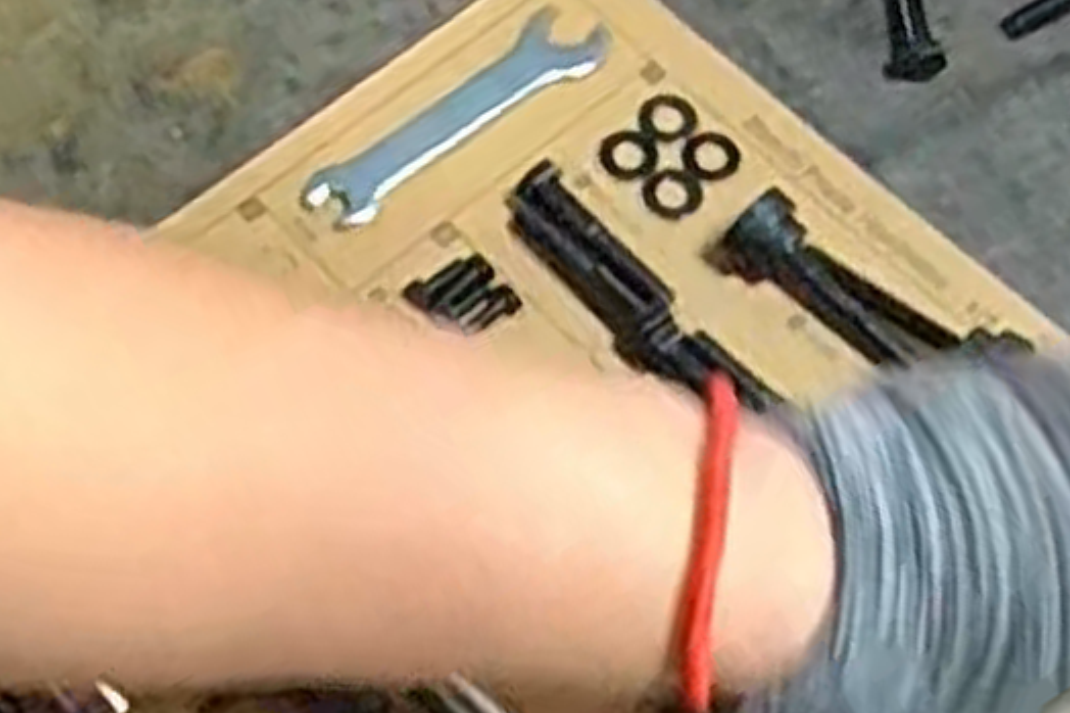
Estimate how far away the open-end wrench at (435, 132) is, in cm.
49.9
